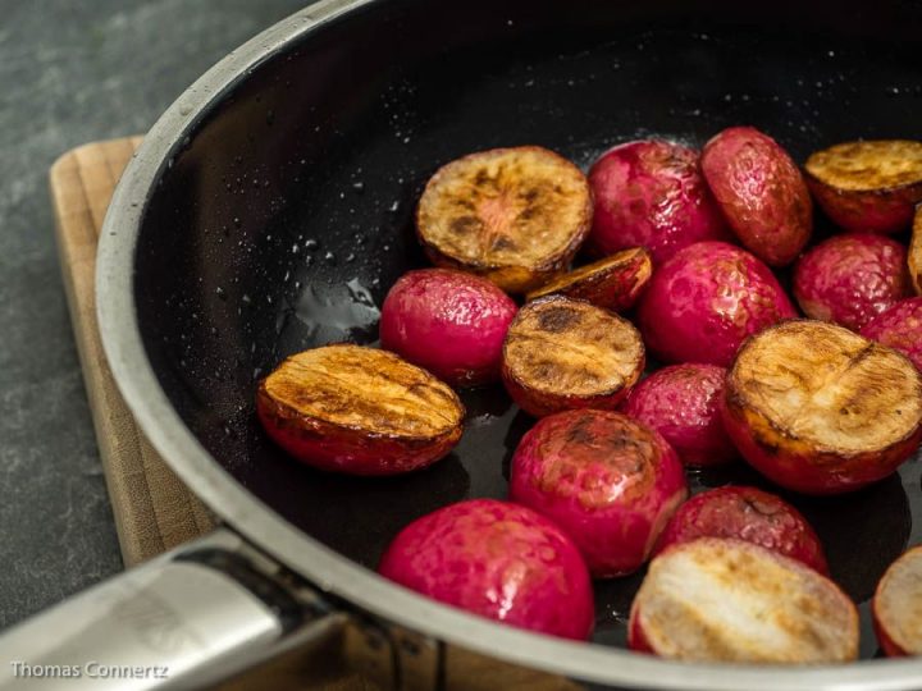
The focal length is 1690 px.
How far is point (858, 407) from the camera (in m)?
0.289
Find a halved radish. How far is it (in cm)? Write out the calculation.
Location: (740, 607)
Endpoints: (638, 596), (856, 622)
Size in the image = √((856 − 638)² + (622 − 596)²) = 220 px
Physical size ≈ 3.3 cm
Distance = focal length × physical size / size in the image = 1690 × 3.3 / 220 = 25.4 cm
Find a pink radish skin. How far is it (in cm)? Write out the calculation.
Location: (497, 566)
Endpoints: (397, 535), (592, 596)
Size in the image = √((592 − 397)² + (596 − 535)²) = 204 px
Physical size ≈ 3.2 cm
Distance = focal length × physical size / size in the image = 1690 × 3.2 / 204 = 26.5 cm
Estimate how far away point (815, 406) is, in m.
0.289
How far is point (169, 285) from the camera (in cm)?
29.1
